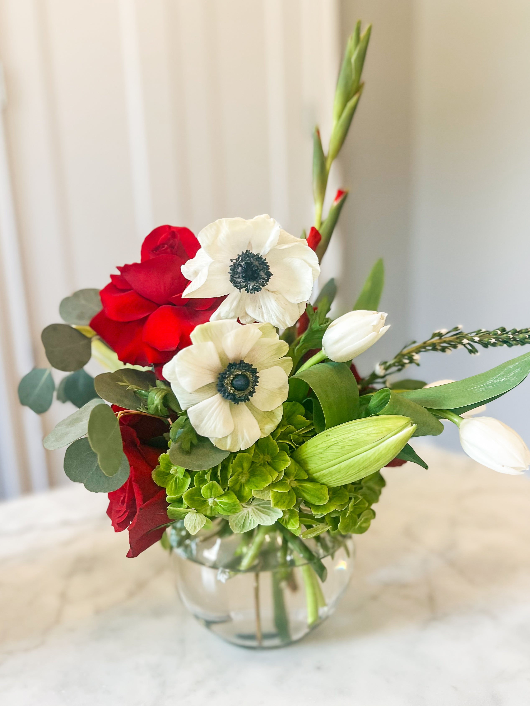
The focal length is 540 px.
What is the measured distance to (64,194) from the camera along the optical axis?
1.42 m

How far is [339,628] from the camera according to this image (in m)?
0.59

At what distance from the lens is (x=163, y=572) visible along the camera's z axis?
2.31 ft

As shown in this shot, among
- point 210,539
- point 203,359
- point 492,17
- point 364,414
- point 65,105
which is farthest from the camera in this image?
point 492,17

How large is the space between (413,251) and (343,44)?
74 centimetres

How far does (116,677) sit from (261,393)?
35 centimetres

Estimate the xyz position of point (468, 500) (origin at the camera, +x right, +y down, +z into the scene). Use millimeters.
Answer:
(322, 234, 856)

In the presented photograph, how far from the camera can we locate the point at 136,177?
153 cm

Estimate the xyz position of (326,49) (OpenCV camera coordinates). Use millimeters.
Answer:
(199, -990, 1764)

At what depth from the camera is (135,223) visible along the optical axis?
5.10 ft

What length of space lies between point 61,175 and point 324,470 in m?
1.27

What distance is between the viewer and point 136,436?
1.45 feet

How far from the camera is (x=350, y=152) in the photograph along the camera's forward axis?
1881 millimetres

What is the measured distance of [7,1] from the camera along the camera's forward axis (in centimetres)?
126

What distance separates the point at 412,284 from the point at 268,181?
0.66 metres

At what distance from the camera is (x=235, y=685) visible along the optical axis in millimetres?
518

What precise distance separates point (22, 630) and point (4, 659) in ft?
0.15

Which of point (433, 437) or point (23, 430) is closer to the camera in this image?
point (23, 430)

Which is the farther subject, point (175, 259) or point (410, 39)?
point (410, 39)

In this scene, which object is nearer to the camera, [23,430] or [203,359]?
[203,359]

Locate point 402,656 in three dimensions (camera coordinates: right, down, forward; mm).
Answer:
(138, 307, 546)

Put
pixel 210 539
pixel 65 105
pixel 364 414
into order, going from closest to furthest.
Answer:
pixel 364 414
pixel 210 539
pixel 65 105

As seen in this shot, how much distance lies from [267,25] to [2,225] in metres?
1.04
